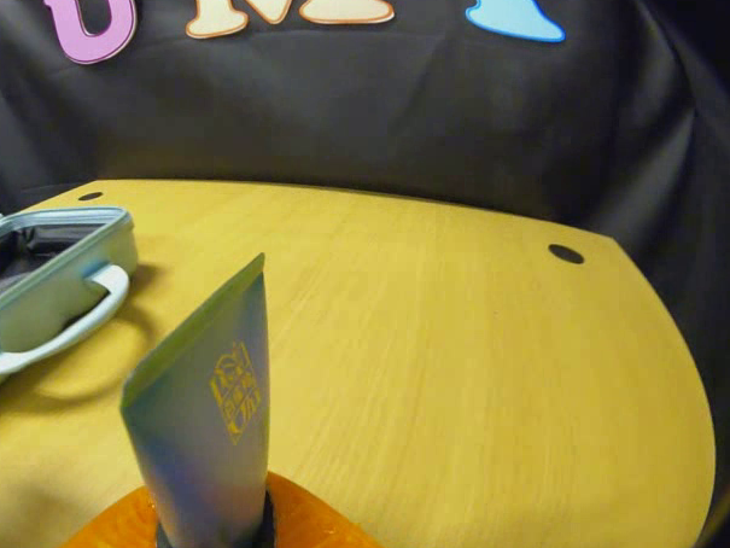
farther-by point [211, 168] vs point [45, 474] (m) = 0.552
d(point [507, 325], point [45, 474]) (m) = 0.408
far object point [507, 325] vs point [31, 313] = point [507, 325]
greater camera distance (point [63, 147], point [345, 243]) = point [63, 147]
